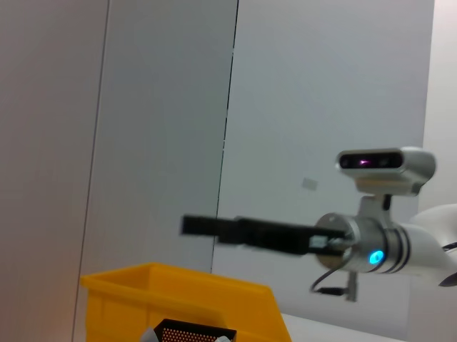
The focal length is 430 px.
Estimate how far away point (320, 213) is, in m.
0.89
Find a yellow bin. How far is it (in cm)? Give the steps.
Location: (131, 299)
Edge pixels: (88, 302), (275, 302)
Size in pixels = 275 - 88 = 187 px
True size ≈ 22.2 cm
Distance from the camera = focal length * true size / size in pixels = 430 * 22.2 / 187 = 51.0 cm
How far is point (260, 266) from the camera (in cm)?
93.1
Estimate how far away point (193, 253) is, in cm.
89.0
